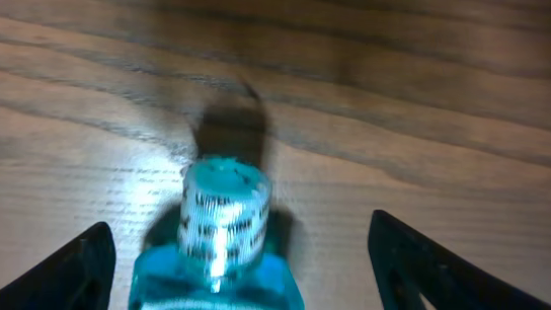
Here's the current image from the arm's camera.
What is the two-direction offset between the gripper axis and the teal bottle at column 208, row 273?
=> left by 0.8 cm / down by 2.0 cm
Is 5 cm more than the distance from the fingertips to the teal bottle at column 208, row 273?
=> yep
